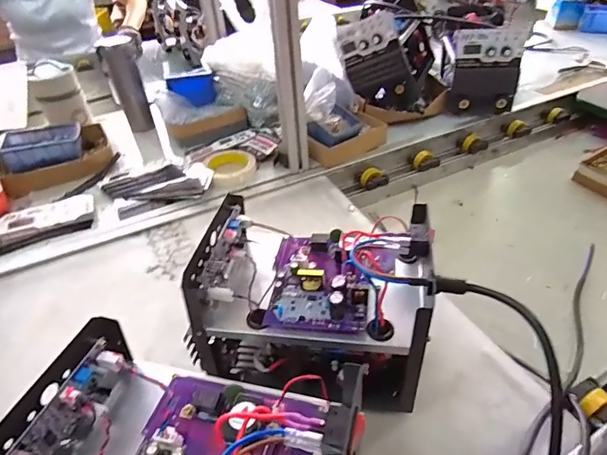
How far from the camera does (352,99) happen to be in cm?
95.9

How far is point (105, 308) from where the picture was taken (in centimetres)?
63.3

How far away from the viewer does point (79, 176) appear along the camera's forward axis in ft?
2.869

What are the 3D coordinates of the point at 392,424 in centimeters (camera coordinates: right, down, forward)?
(9.8, 21.7, 46.3)

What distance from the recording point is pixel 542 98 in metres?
1.082

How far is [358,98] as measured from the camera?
37.64 inches

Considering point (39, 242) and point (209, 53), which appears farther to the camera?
point (209, 53)

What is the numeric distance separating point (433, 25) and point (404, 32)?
1.027 ft

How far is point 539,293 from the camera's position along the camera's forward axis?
0.688 metres

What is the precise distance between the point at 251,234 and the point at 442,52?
88.9cm

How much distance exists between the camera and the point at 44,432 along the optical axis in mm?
313

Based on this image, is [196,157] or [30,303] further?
[196,157]

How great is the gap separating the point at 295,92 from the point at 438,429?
58.4 centimetres

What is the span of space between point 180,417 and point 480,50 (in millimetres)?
933

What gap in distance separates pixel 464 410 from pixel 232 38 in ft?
3.019

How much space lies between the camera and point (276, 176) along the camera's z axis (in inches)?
34.15

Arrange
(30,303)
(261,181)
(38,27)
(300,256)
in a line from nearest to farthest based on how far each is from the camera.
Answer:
(300,256) → (30,303) → (261,181) → (38,27)

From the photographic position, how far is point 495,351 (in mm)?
513

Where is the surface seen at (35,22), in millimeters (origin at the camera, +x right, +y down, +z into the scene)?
(-938, -720, 1550)

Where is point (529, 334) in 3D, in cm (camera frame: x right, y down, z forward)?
(33.8, 16.0, 61.6)

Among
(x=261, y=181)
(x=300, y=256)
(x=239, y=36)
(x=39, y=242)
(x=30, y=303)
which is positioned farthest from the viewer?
(x=239, y=36)

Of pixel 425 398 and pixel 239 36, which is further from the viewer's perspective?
pixel 239 36

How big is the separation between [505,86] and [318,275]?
811 millimetres
